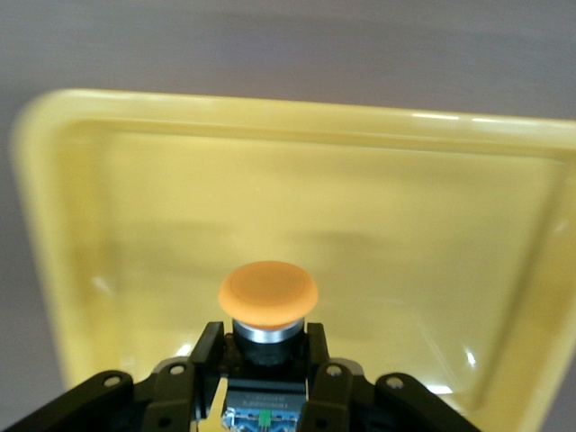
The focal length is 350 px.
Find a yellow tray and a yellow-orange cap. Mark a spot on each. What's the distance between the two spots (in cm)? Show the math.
Yellow tray: pixel (428, 222), depth ~ 22.3 cm
Yellow-orange cap: pixel (266, 294), depth ~ 14.0 cm
Difference in the image plane ~ 10.2 cm
Depth difference = 22.3 - 14.0 = 8.3 cm
Straight-line distance = sqrt(difference in the image plane**2 + depth difference**2) = sqrt(10.2**2 + 8.3**2) = 13.2 cm
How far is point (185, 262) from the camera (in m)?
0.228
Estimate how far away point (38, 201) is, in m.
0.182
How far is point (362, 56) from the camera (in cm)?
18.7
